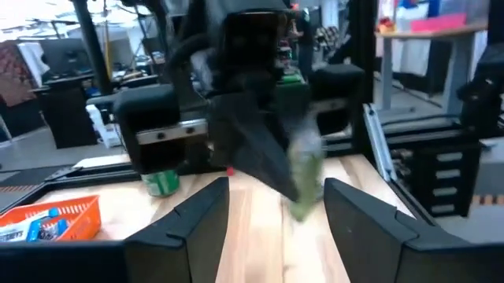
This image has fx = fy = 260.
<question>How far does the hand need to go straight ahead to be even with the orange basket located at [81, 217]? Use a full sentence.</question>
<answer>In the pointing direction, the distance still to close between the jaws and the orange basket located at [81, 217] is 0.216 m.</answer>
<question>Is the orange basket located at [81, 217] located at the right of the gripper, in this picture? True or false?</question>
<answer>False.</answer>
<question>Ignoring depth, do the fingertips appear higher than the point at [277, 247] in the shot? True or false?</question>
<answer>True.</answer>
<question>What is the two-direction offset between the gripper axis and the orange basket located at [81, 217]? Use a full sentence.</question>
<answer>To line the gripper up with the orange basket located at [81, 217] in its own frame, it should move 0.267 m left and 0.175 m down.</answer>
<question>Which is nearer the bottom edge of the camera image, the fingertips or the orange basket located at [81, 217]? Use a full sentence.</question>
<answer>The orange basket located at [81, 217] is nearer the bottom of the camera image than the fingertips.</answer>
